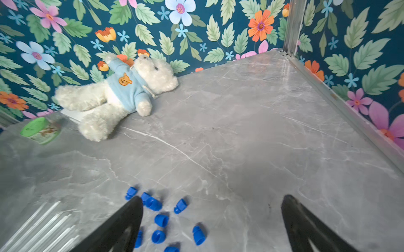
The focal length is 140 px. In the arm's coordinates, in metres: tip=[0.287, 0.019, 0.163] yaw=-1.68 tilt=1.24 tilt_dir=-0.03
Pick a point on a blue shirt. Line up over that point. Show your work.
Blue shirt: pixel (122, 91)
Spot straight below the gripper: (234, 238)
Offset right in the image ~ -0.269 m
Offset up in the image ~ 0.304 m
Image right, in the arm's axes = (cos(yaw), sin(yaw)) = (cos(-1.68), sin(-1.68)) = (-0.109, -0.994)
Image up, in the arm's axes = (-sin(yaw), cos(yaw)) = (0.994, -0.109)
Move = offset right * image right + offset up * image up = -0.269 * (-0.109, -0.994) + 0.304 * (0.994, -0.109) = (0.331, 0.234) m
Target = tip + move = (0.287, 0.019) + (0.331, 0.234) = (0.618, 0.253) m
Length of the move = sqrt(0.331**2 + 0.234**2) = 0.405 m
Lined up to begin with (within 0.02 m)? 0.405 >= 0.02, so no
